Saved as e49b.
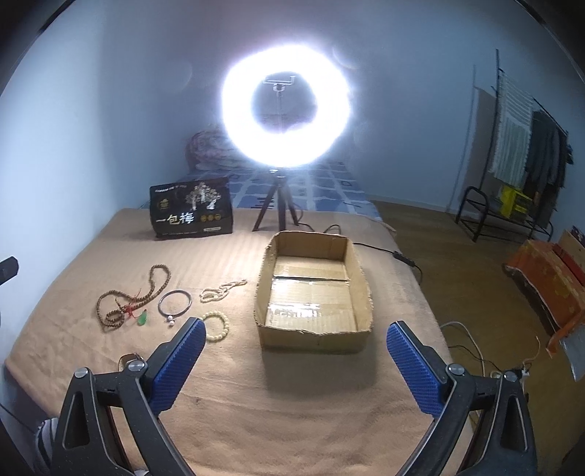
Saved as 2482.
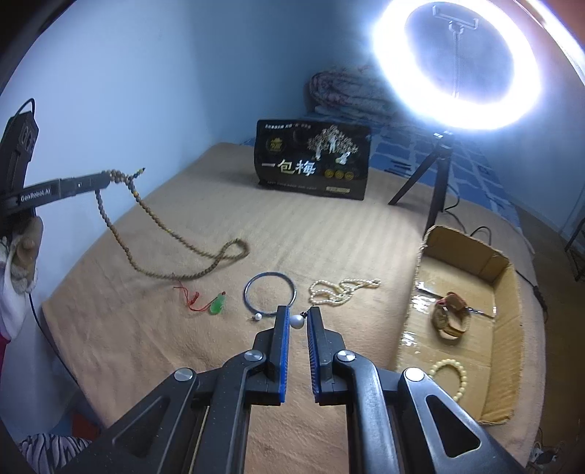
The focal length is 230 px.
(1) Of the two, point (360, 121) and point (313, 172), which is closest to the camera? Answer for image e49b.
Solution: point (313, 172)
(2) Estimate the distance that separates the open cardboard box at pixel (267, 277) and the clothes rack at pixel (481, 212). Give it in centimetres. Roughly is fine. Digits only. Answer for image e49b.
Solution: 181
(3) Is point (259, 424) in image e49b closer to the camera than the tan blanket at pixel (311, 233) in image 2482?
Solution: Yes
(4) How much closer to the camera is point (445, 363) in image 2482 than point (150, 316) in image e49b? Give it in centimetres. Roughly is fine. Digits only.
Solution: 15
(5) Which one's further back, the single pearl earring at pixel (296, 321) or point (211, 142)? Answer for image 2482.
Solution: point (211, 142)
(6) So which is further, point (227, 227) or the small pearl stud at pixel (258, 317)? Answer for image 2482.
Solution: point (227, 227)
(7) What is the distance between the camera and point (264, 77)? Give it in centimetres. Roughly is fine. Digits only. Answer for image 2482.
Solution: 70
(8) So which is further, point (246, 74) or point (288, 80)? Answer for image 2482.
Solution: point (288, 80)
